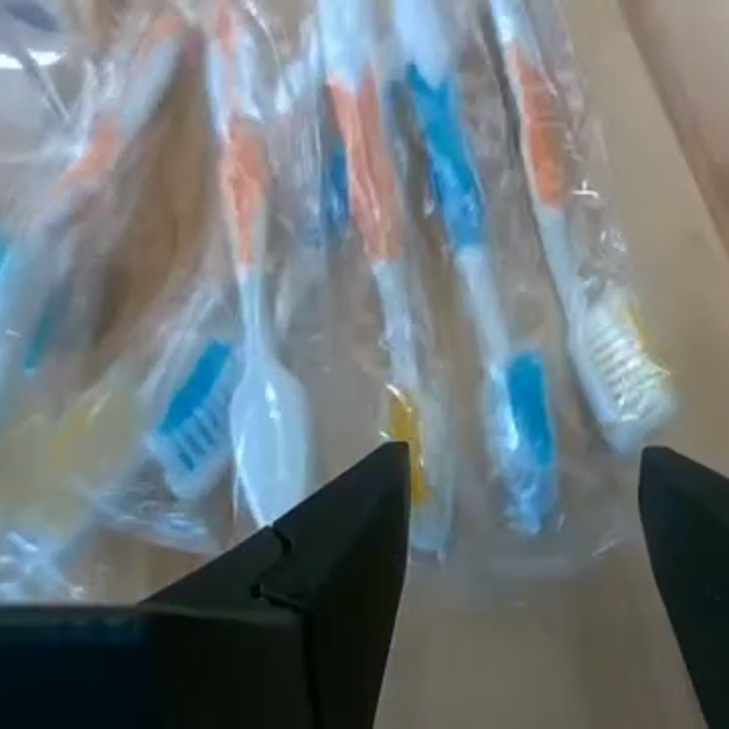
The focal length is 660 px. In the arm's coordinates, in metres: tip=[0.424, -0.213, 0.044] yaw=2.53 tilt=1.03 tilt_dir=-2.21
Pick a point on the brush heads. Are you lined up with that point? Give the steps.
Brush heads: pixel (620, 365)
Spot straight below the gripper: (505, 559)
Gap right in the image ≈ 0.024 m
Gap up in the image ≈ 0.037 m
Image right, in the arm's axes = (cos(yaw), sin(yaw)) = (cos(2.53), sin(2.53)) = (-0.819, 0.574)
Image up, in the arm's axes = (-sin(yaw), cos(yaw)) = (-0.574, -0.819)
Move = gap right · image right + gap up · image up = 0.024 · (-0.819, 0.574) + 0.037 · (-0.574, -0.819) = (-0.041, -0.017) m
Target = tip + move = (0.424, -0.213) + (-0.041, -0.017) = (0.383, -0.230) m
Distance to move = √((-0.041)² + (-0.017)²) = 0.044 m
Lined up (within 0.02 m)? 0.044 ≥ 0.02, so no
